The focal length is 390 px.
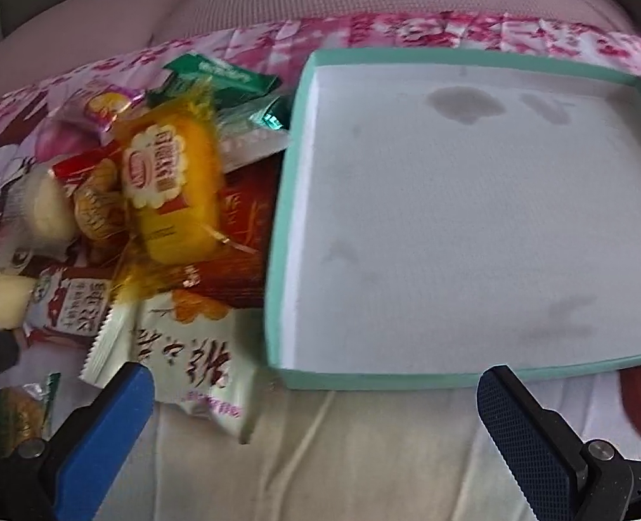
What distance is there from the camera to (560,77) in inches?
9.75

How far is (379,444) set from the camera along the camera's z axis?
14.7cm

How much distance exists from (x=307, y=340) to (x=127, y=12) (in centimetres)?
69.5

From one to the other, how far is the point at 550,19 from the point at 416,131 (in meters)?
0.315

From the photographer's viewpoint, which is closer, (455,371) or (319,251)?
(455,371)

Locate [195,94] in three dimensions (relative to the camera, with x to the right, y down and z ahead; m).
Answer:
(-0.064, -0.085, 0.181)

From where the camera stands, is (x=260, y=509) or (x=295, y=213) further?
(x=295, y=213)

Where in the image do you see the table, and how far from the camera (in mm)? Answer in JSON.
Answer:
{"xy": [338, 490], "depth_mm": 138}

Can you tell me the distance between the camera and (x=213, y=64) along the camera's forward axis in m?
0.226

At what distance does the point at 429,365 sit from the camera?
0.162m

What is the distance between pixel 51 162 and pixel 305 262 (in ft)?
0.602

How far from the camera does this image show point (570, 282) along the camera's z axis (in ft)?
0.565

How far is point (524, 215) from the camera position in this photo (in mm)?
197

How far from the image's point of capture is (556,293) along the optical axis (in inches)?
6.71

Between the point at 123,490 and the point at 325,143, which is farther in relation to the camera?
the point at 325,143

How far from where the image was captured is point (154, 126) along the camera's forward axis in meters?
0.164

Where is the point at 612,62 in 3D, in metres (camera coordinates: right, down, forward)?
(0.311, -0.207, 0.287)

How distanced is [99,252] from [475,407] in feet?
0.713
